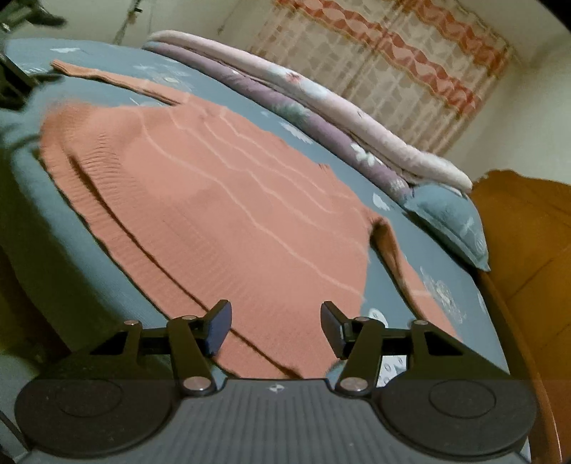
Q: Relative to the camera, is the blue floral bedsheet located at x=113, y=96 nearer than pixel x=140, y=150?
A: no
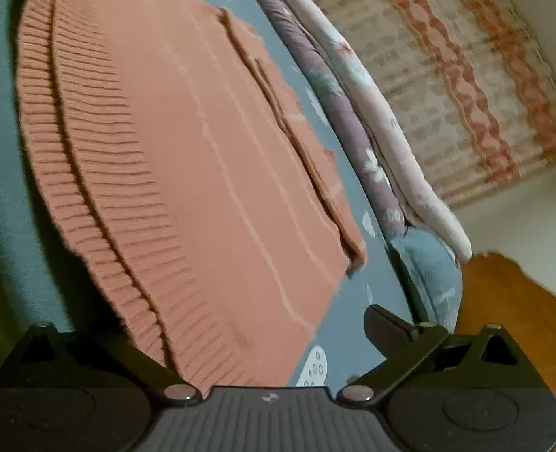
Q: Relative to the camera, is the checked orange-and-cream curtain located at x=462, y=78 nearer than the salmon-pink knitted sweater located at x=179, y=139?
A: no
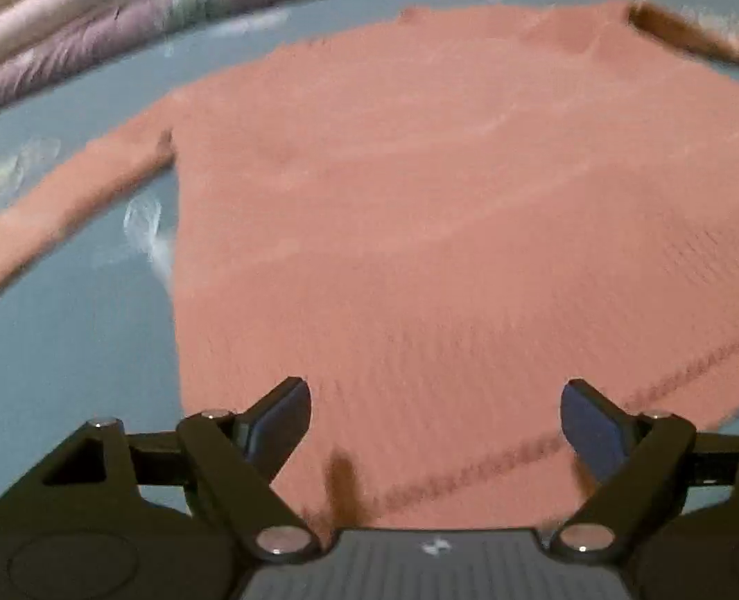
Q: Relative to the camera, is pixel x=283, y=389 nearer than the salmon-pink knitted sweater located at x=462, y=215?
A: yes
